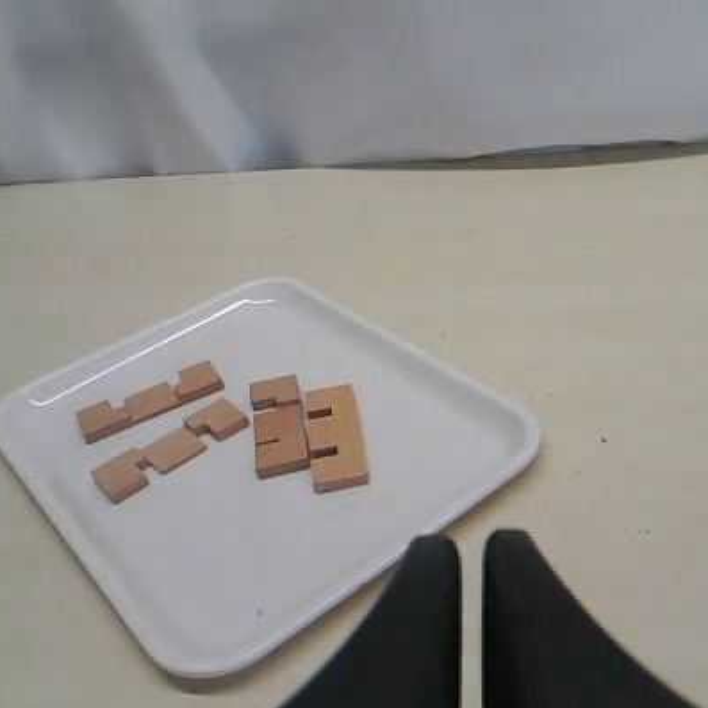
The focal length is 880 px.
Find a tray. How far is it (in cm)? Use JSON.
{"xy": [218, 560], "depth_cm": 38.3}
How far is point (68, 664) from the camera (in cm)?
34.7
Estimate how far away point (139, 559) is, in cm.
38.9
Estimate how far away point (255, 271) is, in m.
0.602
